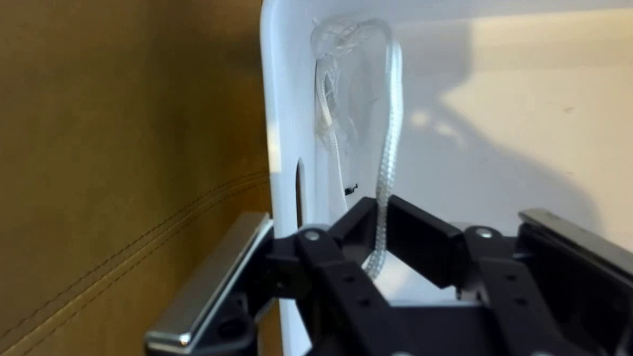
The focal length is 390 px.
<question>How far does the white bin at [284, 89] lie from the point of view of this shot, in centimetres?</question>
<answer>17.1</answer>
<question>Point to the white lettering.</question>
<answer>not found</answer>
